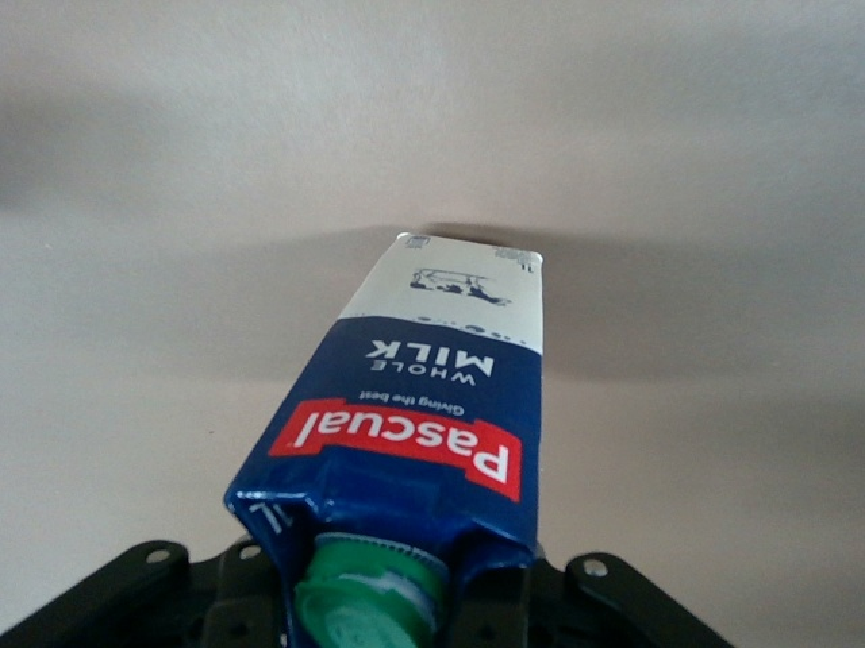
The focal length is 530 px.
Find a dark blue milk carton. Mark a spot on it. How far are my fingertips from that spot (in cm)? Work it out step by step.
Where the fingertips would meet: at (403, 527), depth ≈ 16.4 cm
Dark blue milk carton: at (385, 486), depth ≈ 10.9 cm
Forward = object depth - fingertip depth = 10.9 - 16.4 = -5.5 cm
Right of the fingertips ≈ 0.0 cm
Down from the fingertips ≈ -3.0 cm
Distance = sqrt(forward^2 + right^2 + down^2) = sqrt((-5.5)^2 + 0.0^2 + (-3.0)^2) = 6.3 cm
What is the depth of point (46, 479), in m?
0.421
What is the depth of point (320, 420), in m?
0.127
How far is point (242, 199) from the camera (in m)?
0.299
